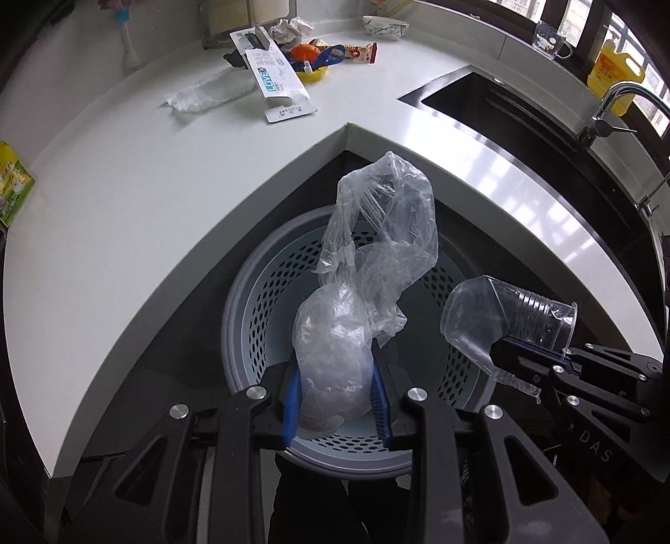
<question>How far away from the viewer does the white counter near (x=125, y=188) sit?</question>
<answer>0.180 m</answer>
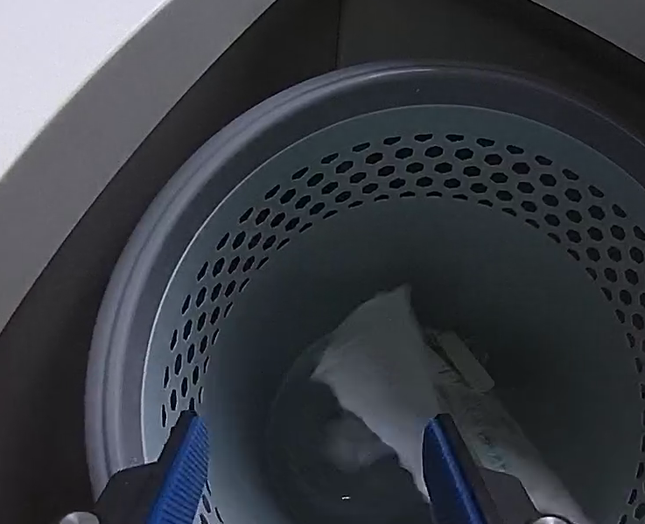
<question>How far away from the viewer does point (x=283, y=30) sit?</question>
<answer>0.202 m</answer>
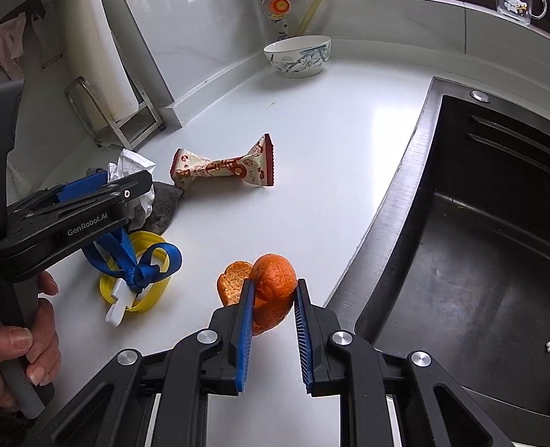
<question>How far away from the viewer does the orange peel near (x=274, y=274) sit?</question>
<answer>0.104 m</answer>
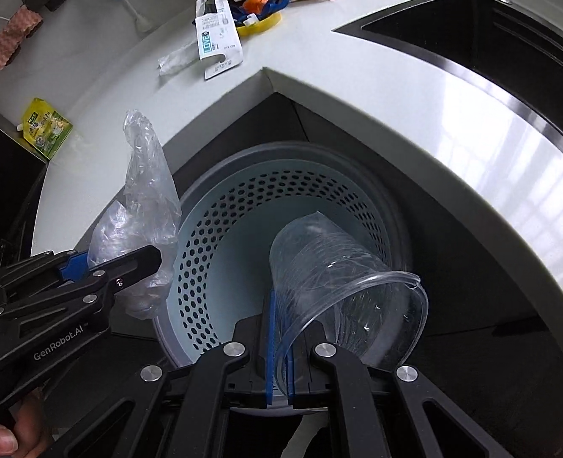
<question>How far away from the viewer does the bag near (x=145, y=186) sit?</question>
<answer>0.133 m</answer>
